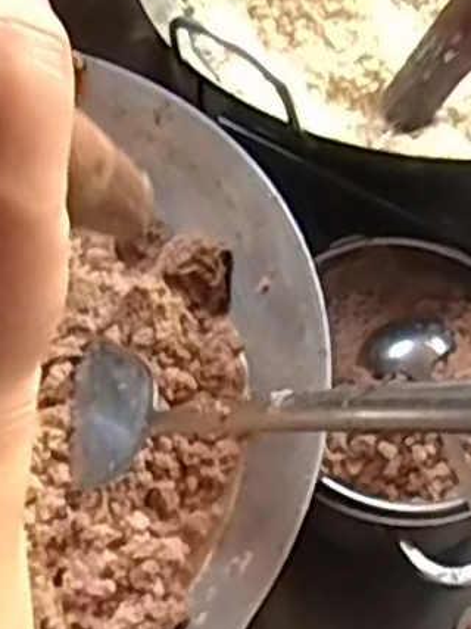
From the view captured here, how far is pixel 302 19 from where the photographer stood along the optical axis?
951 mm

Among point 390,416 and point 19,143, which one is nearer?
point 19,143

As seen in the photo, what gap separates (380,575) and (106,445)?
33.8 centimetres

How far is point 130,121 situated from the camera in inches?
30.53

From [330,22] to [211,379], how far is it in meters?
0.438

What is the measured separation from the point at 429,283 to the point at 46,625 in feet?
1.475

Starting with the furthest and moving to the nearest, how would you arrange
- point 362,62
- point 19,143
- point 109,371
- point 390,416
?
point 362,62 → point 109,371 → point 390,416 → point 19,143

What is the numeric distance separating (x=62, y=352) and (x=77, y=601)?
0.172 metres

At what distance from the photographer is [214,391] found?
692 mm

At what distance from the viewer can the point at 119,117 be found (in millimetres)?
777

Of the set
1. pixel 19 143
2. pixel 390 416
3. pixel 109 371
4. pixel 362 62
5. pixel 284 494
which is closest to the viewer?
pixel 19 143

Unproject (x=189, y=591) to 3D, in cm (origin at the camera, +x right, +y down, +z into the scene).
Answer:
(-3.0, 18.3, 63.0)

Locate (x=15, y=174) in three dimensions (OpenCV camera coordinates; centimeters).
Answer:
(-4.2, -2.7, 19.0)

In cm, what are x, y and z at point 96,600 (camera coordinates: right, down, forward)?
(-9.0, 18.5, 62.2)

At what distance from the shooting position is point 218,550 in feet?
2.100

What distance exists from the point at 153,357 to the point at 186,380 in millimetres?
29

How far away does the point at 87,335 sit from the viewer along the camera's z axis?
0.694 m

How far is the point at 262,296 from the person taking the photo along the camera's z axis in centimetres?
71.4

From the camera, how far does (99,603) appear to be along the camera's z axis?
622 mm

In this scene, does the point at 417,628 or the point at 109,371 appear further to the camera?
the point at 417,628

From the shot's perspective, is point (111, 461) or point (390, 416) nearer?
point (390, 416)

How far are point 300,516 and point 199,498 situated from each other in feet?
0.367

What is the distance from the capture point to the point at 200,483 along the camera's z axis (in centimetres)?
66.8
